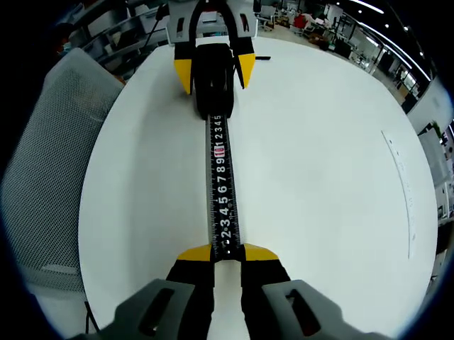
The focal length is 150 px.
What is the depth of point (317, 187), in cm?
14.7
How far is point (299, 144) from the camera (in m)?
0.17
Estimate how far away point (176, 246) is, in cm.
12.4
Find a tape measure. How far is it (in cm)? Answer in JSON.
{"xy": [225, 244], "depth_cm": 11.2}
